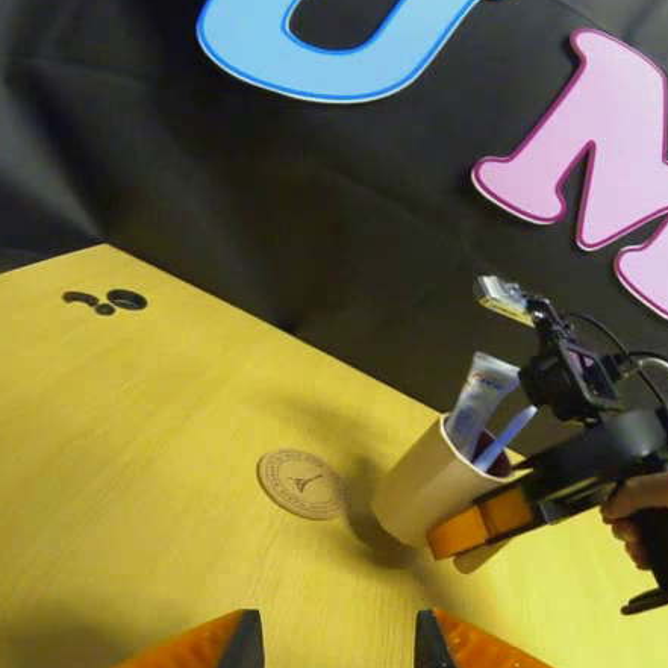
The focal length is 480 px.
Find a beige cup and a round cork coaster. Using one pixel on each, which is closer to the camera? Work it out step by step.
Beige cup: pixel (429, 488), depth ≈ 35.3 cm
Round cork coaster: pixel (300, 480), depth ≈ 45.9 cm
Compare the depths: 35.3 < 45.9
Closer to the camera: beige cup
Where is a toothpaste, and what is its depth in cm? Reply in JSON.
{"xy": [496, 379], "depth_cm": 34.7}
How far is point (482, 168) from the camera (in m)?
0.494
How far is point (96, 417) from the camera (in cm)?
38.8
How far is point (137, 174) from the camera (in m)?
0.560
